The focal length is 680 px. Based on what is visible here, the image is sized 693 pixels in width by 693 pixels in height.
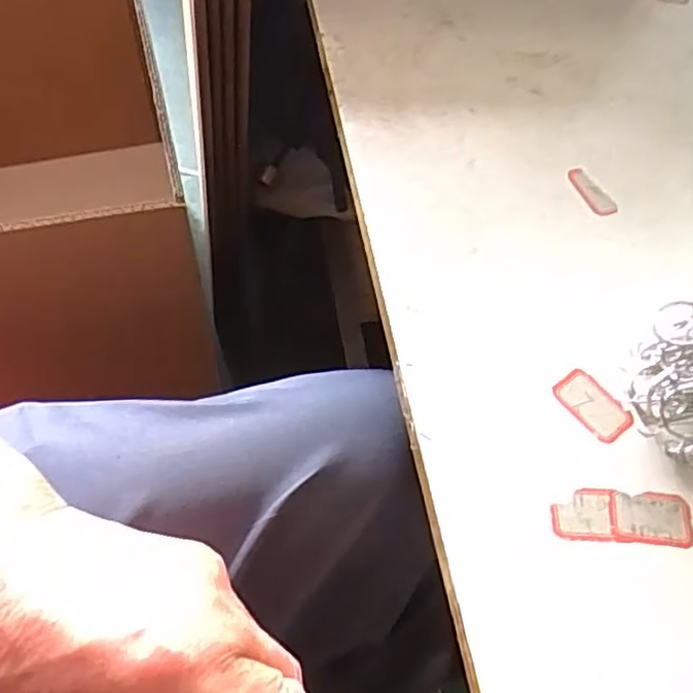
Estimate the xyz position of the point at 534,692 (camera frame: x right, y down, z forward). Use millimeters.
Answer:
(74, 136, 266)

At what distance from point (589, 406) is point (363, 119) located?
8.28 inches

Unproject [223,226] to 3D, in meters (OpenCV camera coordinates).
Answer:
(-0.175, -0.171, 0.970)

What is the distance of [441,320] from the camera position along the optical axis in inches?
13.45

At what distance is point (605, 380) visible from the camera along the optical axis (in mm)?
324

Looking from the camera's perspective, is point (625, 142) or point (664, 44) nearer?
point (625, 142)

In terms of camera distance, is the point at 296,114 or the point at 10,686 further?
the point at 296,114

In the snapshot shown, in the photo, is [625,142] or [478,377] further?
[625,142]

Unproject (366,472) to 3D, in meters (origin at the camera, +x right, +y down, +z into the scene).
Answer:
(0.010, 0.061, 0.327)

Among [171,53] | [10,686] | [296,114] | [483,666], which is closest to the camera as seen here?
[10,686]

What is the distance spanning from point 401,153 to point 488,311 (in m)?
0.112

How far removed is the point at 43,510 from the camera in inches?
9.69

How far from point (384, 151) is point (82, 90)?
82.1 centimetres

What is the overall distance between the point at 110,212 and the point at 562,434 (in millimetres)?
326

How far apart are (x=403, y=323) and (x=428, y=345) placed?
1.7 centimetres

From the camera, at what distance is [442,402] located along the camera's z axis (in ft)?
1.045

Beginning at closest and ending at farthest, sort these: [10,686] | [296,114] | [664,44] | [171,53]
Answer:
[10,686], [664,44], [296,114], [171,53]

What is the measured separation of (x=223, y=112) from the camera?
828 mm

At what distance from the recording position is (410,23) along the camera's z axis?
45.0cm

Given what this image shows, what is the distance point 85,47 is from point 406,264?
2.689ft

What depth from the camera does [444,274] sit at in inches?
14.00

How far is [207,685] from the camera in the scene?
0.673ft

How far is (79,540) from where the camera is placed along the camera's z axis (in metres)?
0.250
